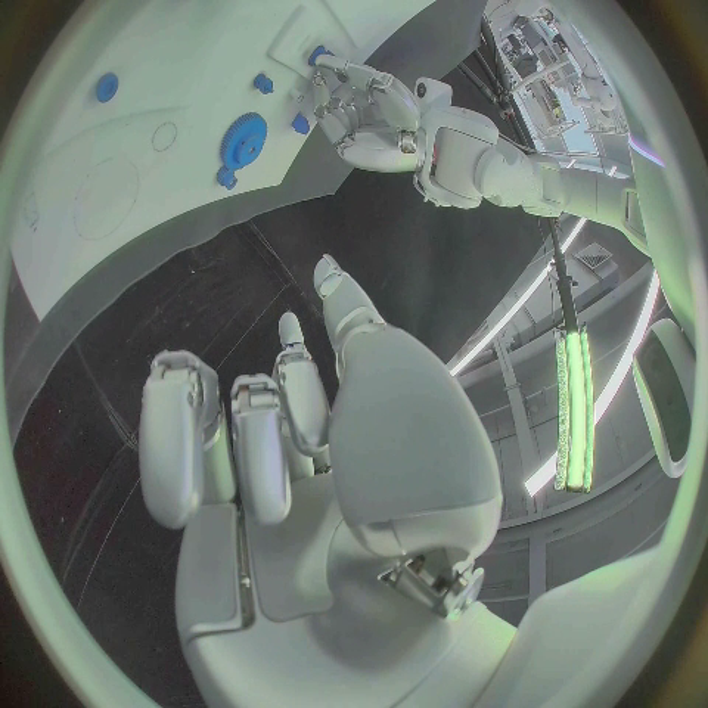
depth of the spot at (266, 233)
87.9 centimetres
depth of the spot at (192, 258)
60.3 centimetres
depth of the spot at (214, 357)
65.7 centimetres
depth of the spot at (437, 289)
110.2 centimetres
depth of the spot at (193, 279)
61.2 centimetres
